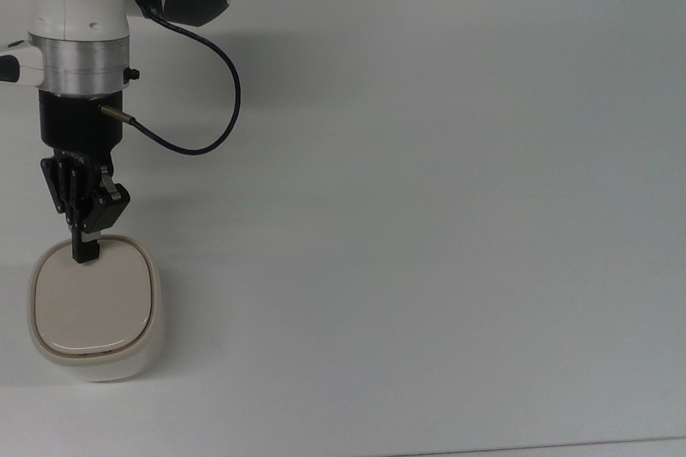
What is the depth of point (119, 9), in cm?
60.8
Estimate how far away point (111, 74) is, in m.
0.613
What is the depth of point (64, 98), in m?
0.644
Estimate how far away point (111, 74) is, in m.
0.613
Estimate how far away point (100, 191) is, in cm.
66.1
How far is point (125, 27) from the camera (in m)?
0.620
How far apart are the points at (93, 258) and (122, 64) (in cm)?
20.3
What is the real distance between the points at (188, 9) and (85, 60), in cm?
12.2
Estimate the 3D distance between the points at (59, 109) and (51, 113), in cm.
1.1
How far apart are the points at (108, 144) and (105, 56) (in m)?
0.084
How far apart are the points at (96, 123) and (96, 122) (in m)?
0.001
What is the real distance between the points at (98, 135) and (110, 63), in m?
0.067
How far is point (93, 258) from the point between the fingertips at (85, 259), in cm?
1.4
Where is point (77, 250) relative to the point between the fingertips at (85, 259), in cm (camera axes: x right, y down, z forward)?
-0.4, -1.0, -1.4
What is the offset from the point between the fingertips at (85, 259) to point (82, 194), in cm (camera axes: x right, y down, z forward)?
0.9, -6.7, -4.8
